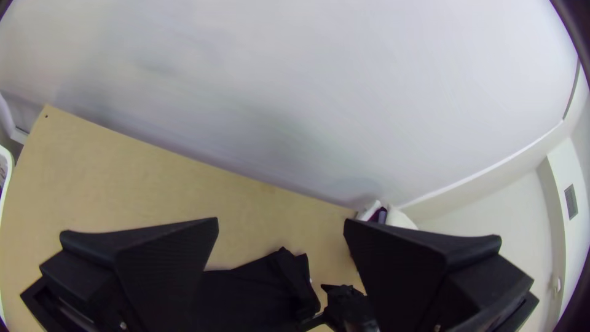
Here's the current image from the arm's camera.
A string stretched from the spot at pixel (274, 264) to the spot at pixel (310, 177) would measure 327 millimetres.
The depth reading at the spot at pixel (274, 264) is 432 millimetres.
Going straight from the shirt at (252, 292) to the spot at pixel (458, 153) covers 780 millimetres.
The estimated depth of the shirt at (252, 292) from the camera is 373 millimetres.
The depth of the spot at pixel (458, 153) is 557 millimetres.
